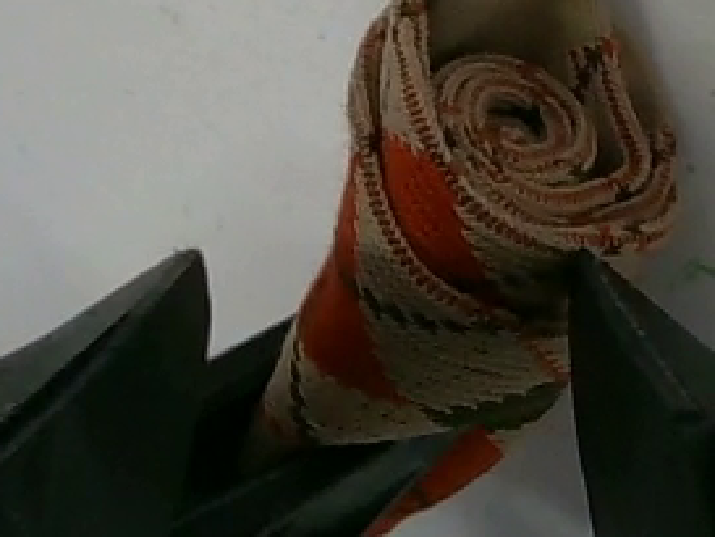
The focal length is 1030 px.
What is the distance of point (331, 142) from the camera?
228mm

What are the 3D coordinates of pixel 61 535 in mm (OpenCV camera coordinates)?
(-27, 24, 97)

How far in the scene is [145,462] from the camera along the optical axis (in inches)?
4.84

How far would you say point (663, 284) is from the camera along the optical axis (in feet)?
0.581

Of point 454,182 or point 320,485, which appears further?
point 320,485

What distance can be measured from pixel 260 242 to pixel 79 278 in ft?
0.354

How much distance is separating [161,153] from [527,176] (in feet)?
0.519

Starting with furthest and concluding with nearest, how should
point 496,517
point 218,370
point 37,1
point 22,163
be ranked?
1. point 22,163
2. point 37,1
3. point 496,517
4. point 218,370

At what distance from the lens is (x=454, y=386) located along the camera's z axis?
0.505 ft

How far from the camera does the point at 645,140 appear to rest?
0.157 meters

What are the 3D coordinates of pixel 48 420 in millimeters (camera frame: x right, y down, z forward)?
(-27, 13, 93)

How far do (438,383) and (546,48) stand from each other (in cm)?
5.5

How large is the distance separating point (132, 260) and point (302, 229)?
0.087 m

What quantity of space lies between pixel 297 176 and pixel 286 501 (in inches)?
3.68

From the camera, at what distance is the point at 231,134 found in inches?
9.99

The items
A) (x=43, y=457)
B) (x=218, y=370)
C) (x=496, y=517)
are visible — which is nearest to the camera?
(x=43, y=457)

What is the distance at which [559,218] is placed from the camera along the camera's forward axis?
5.69 inches

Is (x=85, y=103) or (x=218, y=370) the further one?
(x=85, y=103)

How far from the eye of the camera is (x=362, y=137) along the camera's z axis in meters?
0.148

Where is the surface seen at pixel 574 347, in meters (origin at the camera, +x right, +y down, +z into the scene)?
(0.030, 0.011, 0.142)

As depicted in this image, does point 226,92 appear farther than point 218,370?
Yes

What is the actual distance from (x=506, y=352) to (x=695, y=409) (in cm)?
6.1

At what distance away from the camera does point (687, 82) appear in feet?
0.519
